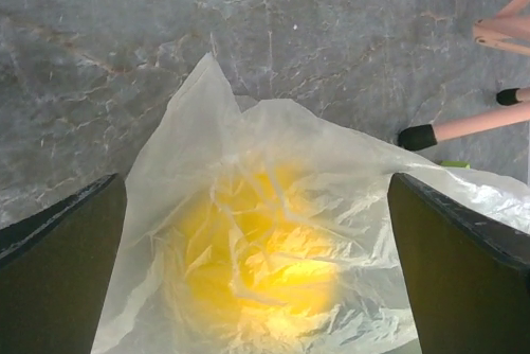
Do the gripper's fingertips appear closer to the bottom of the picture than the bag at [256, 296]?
No.

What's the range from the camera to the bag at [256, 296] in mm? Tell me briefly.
I'd estimate 207 mm.

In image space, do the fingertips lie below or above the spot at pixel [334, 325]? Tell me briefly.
In the picture, the fingertips are above the spot at pixel [334, 325].

